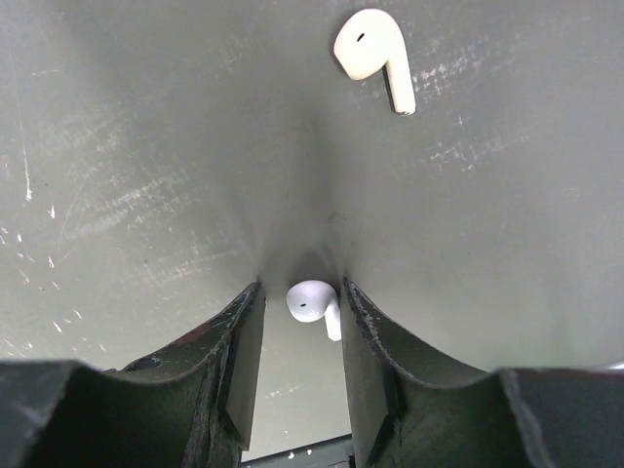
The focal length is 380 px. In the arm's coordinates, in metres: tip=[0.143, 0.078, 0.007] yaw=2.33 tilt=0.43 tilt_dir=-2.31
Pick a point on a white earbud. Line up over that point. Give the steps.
White earbud: at (312, 300)
Spot straight below the gripper: (302, 288)
Gap right in the picture ≈ 0.004 m
Gap up in the picture ≈ -0.003 m
Picture right, in the arm's axes = (cos(yaw), sin(yaw)) = (cos(2.33), sin(2.33)) = (-0.688, 0.725)
Picture up, in the arm's axes = (-sin(yaw), cos(yaw)) = (-0.725, -0.688)
Move = gap right · picture right + gap up · picture up = 0.004 · (-0.688, 0.725) + (-0.003) · (-0.725, -0.688) = (-0.001, 0.005) m
New position = tip + move = (0.143, 0.078) + (-0.001, 0.005) = (0.142, 0.083) m
Distance to move = √((-0.001)² + 0.005²) = 0.005 m
Already lined up (within 0.02 m)? 0.005 < 0.02, so yes
